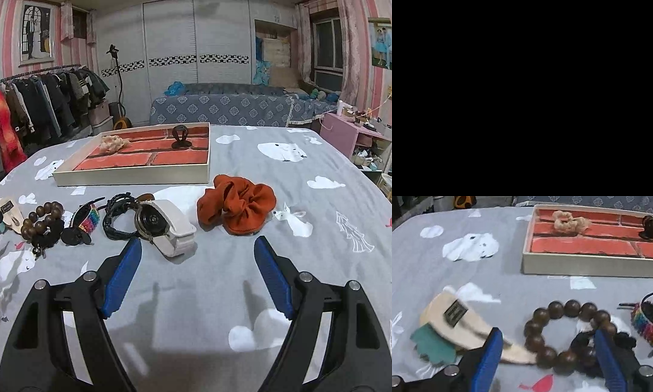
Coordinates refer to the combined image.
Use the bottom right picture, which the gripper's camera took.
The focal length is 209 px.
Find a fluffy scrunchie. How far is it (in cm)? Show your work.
Position in the image: (569, 222)
Edges: (553, 220), (589, 227)
Size in pixels = sqrt((589 - 553)**2 + (227 - 220)**2) = 37 px
Physical size ~ 8.0 cm
Depth = focal length * physical size / size in pixels = 209 * 8.0 / 37 = 45.2 cm
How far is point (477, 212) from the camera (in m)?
0.522
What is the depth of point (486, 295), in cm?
26.6
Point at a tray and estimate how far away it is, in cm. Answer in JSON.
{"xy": [615, 268], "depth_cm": 29.9}
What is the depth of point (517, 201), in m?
1.529
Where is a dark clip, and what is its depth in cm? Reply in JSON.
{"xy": [650, 227], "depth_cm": 41.2}
